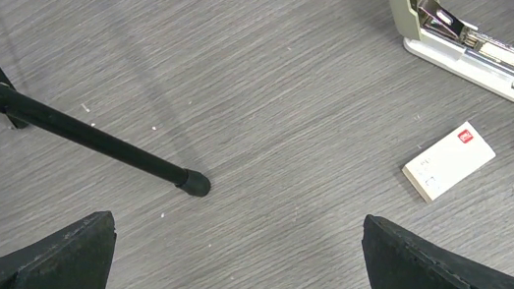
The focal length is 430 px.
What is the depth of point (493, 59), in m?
0.30
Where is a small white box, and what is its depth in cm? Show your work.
Location: (448, 159)
Endpoints: (413, 186), (482, 138)
Span in pixels = √((482 − 413)² + (186 − 138)²) = 84 px
Actual span ≈ 5.8 cm
Depth = focal length × actual span ÷ span in pixels = 430 × 5.8 ÷ 84 = 29.7 cm
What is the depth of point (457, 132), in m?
0.30
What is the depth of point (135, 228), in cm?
34.2
